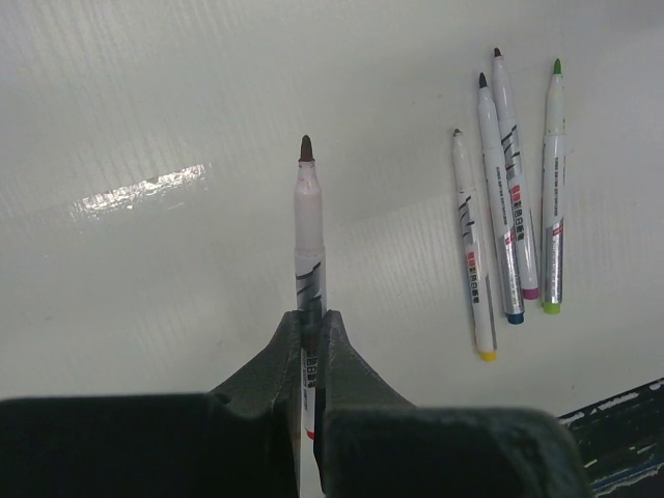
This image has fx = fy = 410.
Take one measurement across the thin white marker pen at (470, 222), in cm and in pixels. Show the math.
True size ≈ 13.0 cm
Endpoints: (458, 130), (489, 360)
Size in the image = √((489 − 458)² + (360 − 130)²) = 232 px
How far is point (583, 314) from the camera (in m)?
0.24
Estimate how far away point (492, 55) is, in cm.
19.4
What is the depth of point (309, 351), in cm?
11.5
